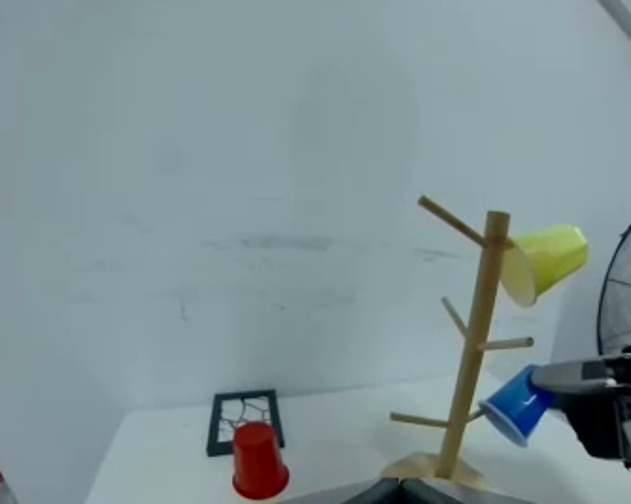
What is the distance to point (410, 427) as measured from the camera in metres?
0.397

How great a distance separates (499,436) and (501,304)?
1.160 feet

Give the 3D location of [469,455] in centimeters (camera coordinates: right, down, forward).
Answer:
(22.3, 30.0, 30.9)

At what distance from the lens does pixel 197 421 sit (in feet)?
1.397

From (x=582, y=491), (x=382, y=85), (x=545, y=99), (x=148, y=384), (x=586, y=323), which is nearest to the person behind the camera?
(x=582, y=491)

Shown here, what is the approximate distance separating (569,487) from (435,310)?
16.63 inches

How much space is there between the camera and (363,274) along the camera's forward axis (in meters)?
0.529

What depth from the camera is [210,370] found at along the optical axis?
485mm

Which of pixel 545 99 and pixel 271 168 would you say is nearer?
pixel 271 168

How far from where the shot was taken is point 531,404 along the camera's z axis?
203 mm

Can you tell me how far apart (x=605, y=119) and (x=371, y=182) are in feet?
2.850

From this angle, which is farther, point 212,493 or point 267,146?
point 267,146

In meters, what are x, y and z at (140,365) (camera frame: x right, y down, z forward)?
(-0.315, 0.175, 0.461)

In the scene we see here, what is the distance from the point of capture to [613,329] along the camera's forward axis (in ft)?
1.647

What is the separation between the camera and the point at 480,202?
1.860ft

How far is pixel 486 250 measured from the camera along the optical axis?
22.2 cm

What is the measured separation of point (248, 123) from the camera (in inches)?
18.92

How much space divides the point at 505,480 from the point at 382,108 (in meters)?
0.649

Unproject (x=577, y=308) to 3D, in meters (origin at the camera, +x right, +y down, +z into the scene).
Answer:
(0.829, 0.129, 0.668)

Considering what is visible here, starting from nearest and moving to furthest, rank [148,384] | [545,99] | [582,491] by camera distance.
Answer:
[582,491]
[148,384]
[545,99]

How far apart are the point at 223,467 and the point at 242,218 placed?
0.374 m

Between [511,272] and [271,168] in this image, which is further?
[271,168]

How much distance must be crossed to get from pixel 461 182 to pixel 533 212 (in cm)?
24.0
